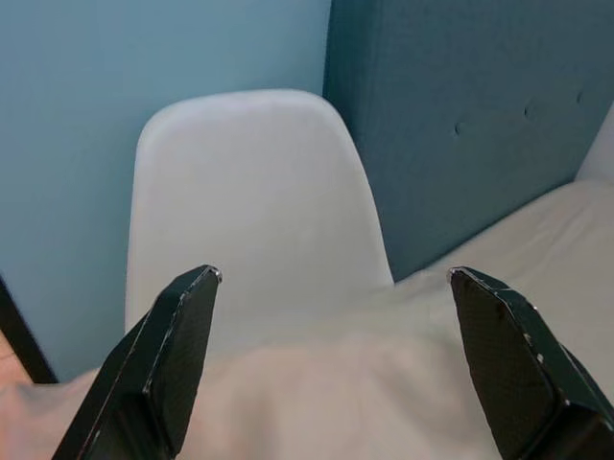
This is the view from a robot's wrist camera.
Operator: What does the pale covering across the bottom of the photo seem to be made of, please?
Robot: Soft fabric
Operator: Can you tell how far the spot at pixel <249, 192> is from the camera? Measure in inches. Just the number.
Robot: 19.0
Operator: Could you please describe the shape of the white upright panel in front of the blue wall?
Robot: Roughly rectangular with rounded top corners
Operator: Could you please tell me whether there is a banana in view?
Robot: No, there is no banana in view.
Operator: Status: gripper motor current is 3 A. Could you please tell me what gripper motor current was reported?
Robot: The reported gripper motor current is 3 A.
